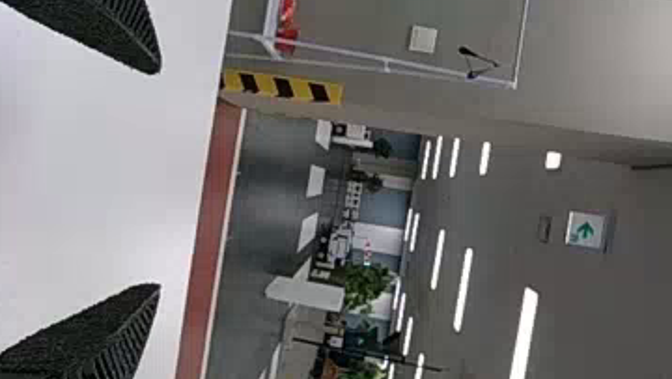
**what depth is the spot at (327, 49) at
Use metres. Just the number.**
1.69

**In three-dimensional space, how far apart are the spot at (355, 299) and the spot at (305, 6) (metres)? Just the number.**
7.45

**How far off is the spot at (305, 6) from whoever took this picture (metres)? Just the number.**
2.05

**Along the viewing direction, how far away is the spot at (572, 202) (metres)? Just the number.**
3.40

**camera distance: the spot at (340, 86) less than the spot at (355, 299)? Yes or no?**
yes

